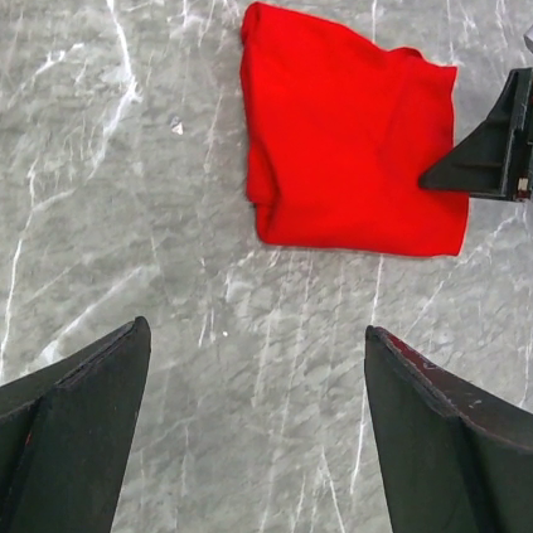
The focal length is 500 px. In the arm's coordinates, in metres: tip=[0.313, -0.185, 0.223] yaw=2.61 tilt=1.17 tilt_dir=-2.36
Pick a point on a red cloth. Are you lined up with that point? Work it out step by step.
Red cloth: pixel (350, 116)
Spot straight below the gripper: (104, 359)
Offset right in the picture ~ 0.173 m
Offset up in the picture ~ 0.209 m
Picture right, in the arm's axes = (cos(yaw), sin(yaw)) = (cos(2.61), sin(2.61)) = (-0.862, 0.507)
Picture up, in the arm's axes = (-sin(yaw), cos(yaw)) = (-0.507, -0.862)
Move = offset right * picture right + offset up * picture up = 0.173 * (-0.862, 0.507) + 0.209 * (-0.507, -0.862) = (-0.255, -0.092) m
Goal = tip + move = (0.313, -0.185) + (-0.255, -0.092) = (0.058, -0.277) m
Length of the move = sqrt((-0.255)**2 + (-0.092)**2) = 0.271 m
Lined up (within 0.02 m)? 0.271 >= 0.02, so no
